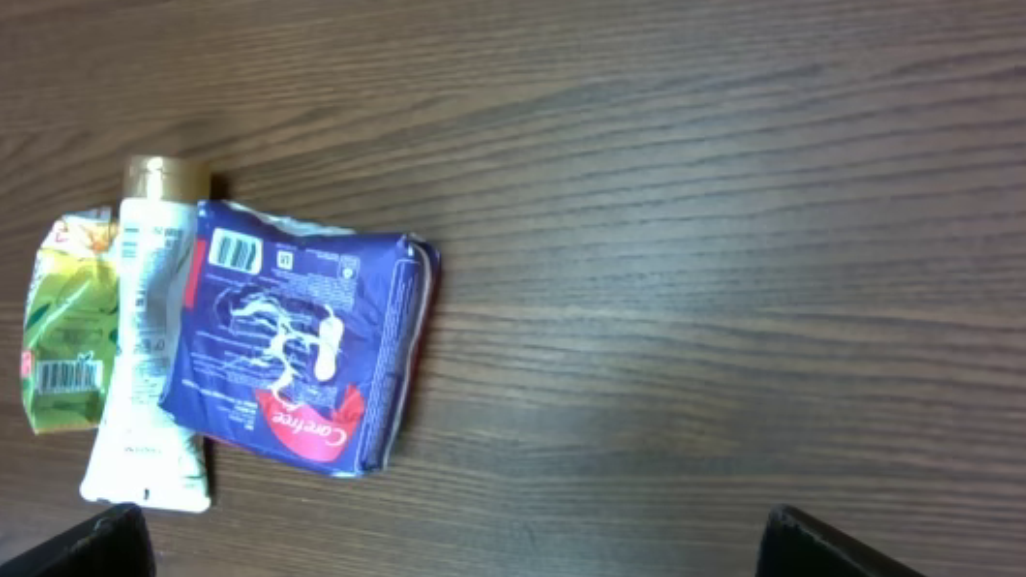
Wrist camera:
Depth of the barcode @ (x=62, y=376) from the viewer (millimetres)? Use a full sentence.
The estimated depth of the barcode @ (x=62, y=376) from the camera is 366 millimetres.
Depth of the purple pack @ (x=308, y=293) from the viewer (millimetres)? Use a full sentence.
The estimated depth of the purple pack @ (x=308, y=293) from the camera is 316 millimetres.
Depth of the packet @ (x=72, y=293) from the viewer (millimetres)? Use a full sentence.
The estimated depth of the packet @ (x=72, y=293) from the camera is 365 millimetres.
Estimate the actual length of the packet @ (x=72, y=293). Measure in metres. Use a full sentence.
The true length of the packet @ (x=72, y=293), not its pixel size, is 0.132 metres.
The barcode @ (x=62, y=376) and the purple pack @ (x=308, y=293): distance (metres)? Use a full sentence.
The barcode @ (x=62, y=376) and the purple pack @ (x=308, y=293) are 0.171 metres apart.
